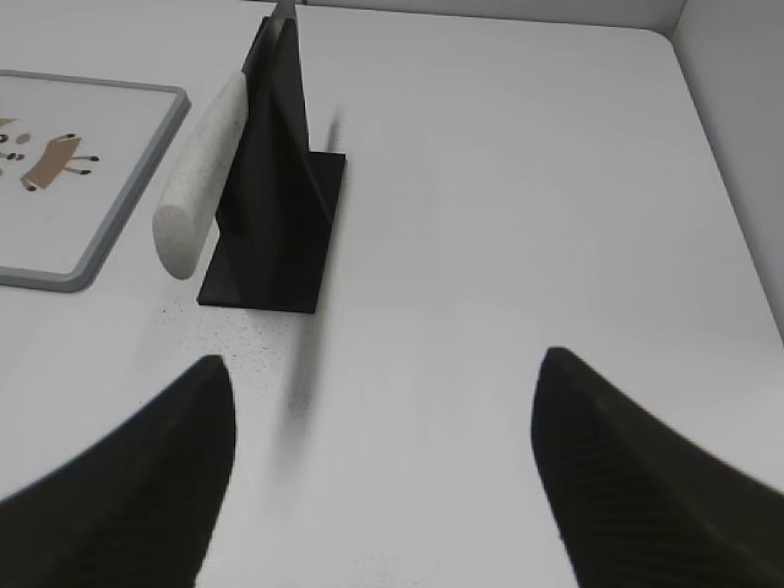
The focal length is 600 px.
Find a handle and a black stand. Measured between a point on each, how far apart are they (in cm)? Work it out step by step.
Handle: at (202, 172), depth ≈ 26.8 cm
Black stand: at (276, 184), depth ≈ 38.4 cm
Offset across the image ≈ 1.5 cm
Depth offset = 38.4 - 26.8 = 11.6 cm
Total distance = √(offset across the image² + depth offset²) = √(1.5² + 11.6²) = 11.7 cm
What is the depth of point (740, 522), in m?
0.07
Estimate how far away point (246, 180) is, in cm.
32.5
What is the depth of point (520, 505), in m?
0.33
